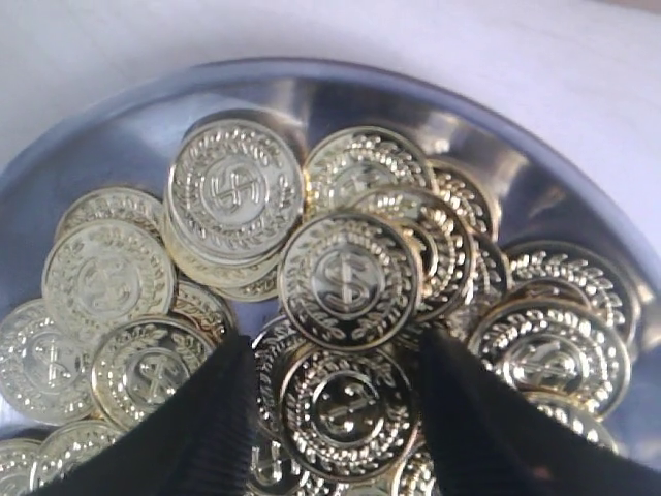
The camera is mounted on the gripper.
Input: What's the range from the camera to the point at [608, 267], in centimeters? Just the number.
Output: 11.1
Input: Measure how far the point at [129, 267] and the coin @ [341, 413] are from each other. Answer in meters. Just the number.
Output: 0.064
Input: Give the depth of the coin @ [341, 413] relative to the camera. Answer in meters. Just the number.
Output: 0.112
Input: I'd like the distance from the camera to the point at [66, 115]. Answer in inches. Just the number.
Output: 5.4
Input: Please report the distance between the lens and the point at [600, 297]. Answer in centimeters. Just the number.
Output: 11.1
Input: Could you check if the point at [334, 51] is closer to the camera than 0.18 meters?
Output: yes
